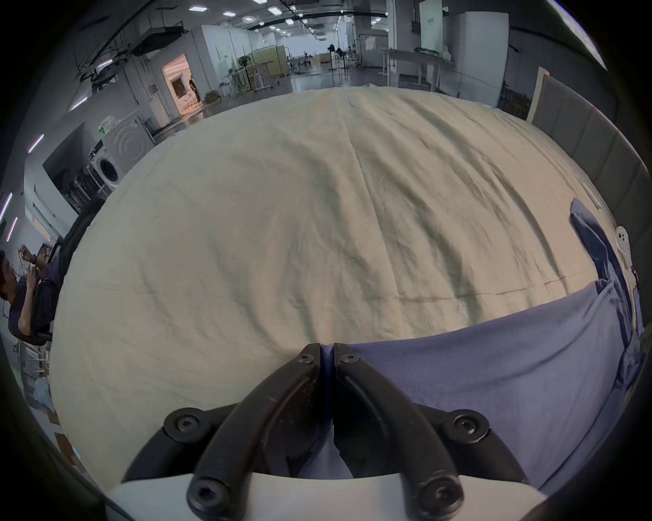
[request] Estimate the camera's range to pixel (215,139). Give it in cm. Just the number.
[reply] 34.2
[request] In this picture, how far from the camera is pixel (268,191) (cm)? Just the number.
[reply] 19.6
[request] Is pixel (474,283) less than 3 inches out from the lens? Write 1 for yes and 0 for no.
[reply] 0
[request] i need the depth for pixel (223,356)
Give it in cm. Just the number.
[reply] 11.6
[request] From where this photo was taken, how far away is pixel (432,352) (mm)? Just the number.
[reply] 121
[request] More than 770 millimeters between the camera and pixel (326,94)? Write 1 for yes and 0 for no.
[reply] 0
